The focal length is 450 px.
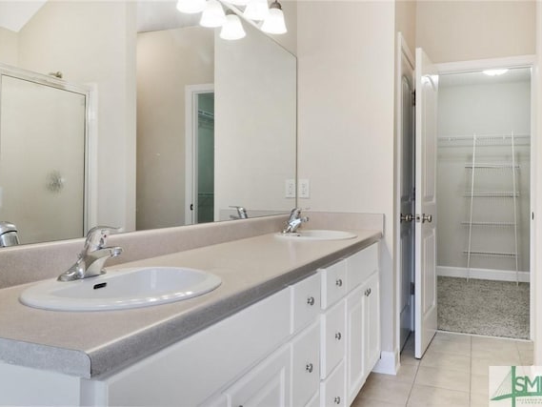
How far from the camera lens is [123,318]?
2.62 ft

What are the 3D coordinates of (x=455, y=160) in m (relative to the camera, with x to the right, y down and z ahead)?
(2.18, -0.51, 5.22)

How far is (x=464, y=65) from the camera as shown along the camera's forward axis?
313cm

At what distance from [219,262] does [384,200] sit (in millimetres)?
1382

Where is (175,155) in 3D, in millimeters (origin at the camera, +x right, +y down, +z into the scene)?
(-368, -185, 1740)

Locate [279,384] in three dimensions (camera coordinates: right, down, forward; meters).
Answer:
(0.02, 0.50, 1.24)

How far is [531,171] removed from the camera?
9.73ft

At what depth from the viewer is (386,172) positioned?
2.51 meters

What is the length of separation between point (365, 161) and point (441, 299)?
7.46ft

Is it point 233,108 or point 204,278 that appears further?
point 233,108

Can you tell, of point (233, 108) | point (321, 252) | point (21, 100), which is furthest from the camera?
point (233, 108)

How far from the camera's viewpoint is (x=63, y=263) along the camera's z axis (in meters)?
1.19

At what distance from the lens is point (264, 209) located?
8.02 ft

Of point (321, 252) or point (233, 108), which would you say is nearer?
point (321, 252)

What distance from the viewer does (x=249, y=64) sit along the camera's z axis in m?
2.33

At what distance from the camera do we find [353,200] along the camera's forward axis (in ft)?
8.52

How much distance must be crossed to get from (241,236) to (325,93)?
3.60 feet

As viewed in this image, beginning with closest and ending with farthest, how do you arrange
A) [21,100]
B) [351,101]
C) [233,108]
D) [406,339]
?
[21,100] → [233,108] → [351,101] → [406,339]

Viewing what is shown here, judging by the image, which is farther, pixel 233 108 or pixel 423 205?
pixel 423 205

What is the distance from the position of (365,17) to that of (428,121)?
800 mm

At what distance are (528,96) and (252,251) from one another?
4579 mm

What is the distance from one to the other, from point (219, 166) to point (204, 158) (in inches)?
5.9

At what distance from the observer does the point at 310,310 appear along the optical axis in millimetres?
1471
